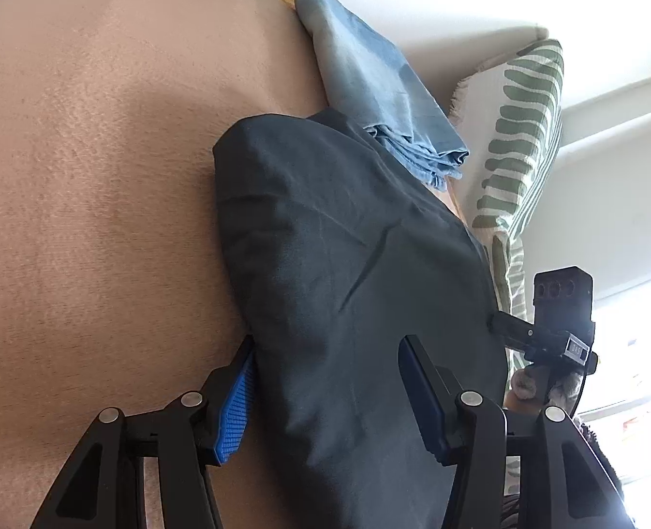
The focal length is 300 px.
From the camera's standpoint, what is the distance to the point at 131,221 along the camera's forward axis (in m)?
0.10

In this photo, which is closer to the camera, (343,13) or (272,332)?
(272,332)

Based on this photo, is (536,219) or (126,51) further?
(536,219)

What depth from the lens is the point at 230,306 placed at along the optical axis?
0.404ft

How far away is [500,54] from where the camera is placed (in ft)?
1.58

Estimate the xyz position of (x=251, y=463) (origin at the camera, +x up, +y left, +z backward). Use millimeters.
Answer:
(-83, 31, -102)

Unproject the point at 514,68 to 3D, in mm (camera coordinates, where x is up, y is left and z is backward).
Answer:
(419, -398, -436)

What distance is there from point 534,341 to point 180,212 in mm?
256

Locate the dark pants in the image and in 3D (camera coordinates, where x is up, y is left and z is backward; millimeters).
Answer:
(347,281), at (-8, -10, -133)

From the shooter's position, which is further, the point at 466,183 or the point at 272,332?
the point at 466,183

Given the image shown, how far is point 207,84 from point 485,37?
0.63 m

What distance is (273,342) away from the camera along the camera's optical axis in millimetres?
106

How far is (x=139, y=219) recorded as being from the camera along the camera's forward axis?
4.03 inches

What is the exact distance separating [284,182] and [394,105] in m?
0.23

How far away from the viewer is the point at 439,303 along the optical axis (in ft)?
0.58

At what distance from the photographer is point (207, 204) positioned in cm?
12.8

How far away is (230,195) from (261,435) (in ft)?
0.34

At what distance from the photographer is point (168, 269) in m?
0.11
